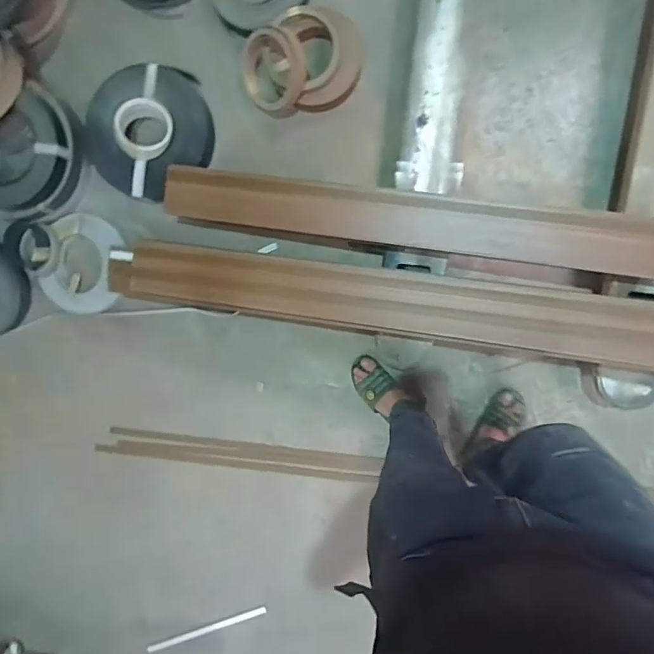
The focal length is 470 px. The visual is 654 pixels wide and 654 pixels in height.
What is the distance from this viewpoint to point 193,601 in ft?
4.938

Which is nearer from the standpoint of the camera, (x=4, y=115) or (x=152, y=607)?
(x=4, y=115)

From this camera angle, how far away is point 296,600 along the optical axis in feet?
4.554

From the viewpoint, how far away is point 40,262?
1.362m

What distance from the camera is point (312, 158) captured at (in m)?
1.269

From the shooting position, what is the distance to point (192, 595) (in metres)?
1.509

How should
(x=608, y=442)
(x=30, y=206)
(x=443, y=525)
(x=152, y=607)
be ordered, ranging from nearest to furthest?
(x=443, y=525) < (x=608, y=442) < (x=30, y=206) < (x=152, y=607)

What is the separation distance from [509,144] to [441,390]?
666 millimetres

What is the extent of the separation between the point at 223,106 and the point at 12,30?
0.608 m

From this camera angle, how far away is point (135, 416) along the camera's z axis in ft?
4.815

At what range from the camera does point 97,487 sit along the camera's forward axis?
5.313 ft

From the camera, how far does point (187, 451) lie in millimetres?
1398

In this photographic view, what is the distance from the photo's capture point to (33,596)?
5.200ft

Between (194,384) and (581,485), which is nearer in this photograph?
(581,485)

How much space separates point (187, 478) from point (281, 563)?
1.336 ft

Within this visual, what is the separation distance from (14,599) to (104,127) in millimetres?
1563

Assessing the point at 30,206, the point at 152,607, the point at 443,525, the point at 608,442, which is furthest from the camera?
the point at 152,607

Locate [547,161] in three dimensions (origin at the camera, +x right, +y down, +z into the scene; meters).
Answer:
(0.569, -0.427, 1.209)

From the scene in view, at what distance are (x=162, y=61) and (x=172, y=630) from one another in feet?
5.746

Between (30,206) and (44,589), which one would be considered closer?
(30,206)

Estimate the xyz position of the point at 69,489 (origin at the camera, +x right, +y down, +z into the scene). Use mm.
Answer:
(-890, 562, 1615)

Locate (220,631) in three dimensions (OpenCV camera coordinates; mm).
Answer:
(-335, 960, 1474)

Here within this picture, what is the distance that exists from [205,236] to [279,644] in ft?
3.971
